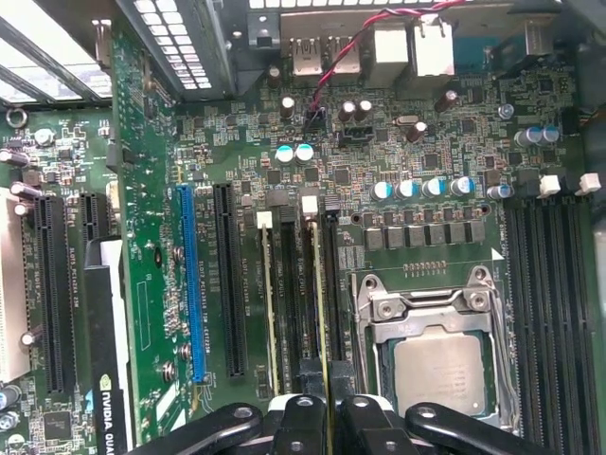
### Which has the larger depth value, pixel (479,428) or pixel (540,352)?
Between pixel (479,428) and pixel (540,352), the greater distance from the camera belongs to pixel (540,352).

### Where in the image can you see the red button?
I can't find the red button in this picture.

